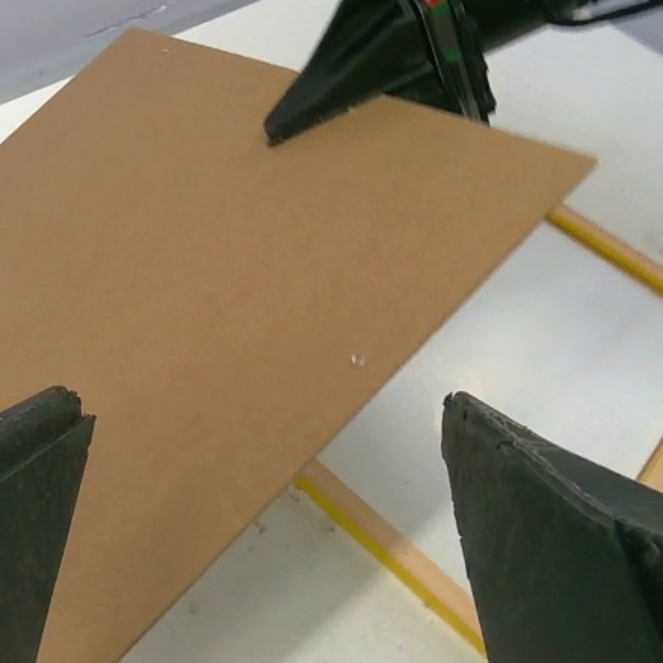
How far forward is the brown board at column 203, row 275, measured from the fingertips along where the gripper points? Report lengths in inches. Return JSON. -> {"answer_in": 4.1}
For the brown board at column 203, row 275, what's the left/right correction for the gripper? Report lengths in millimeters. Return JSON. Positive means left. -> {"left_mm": 28}
